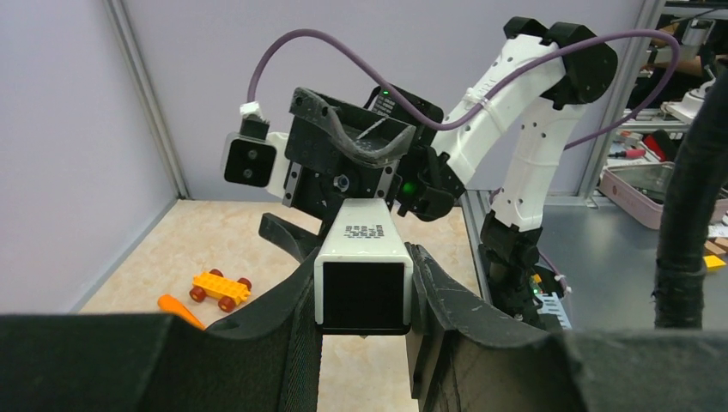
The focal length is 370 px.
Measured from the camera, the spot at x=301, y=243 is 28.4 centimeters away.
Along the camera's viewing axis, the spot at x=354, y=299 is 11.0 centimeters out.
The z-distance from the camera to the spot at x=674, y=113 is 121.8 centimeters.
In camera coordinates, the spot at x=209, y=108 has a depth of 86.0 centimeters.
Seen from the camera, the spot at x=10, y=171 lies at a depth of 55.8 centimeters.
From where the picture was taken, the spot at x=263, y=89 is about 82.6 centimeters away.
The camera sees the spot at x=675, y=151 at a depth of 97.4 centimeters.
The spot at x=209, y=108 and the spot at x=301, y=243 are 70.7 centimeters apart.
